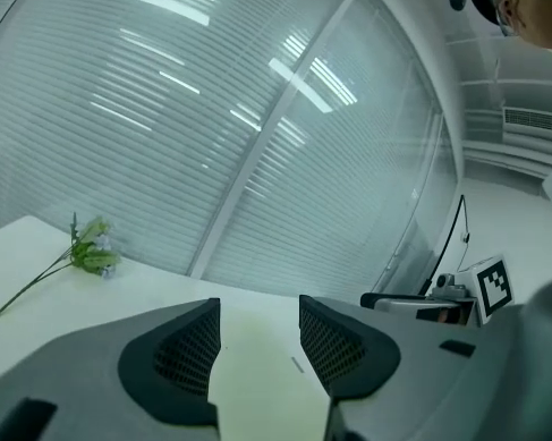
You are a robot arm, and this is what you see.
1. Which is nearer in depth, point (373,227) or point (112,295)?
Point (112,295)
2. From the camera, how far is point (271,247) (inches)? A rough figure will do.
Approx. 23 inches
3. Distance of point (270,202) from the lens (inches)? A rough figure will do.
Approx. 21 inches
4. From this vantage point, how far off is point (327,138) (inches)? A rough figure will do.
Approx. 22 inches
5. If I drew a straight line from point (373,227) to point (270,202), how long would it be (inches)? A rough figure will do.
Approx. 24 inches
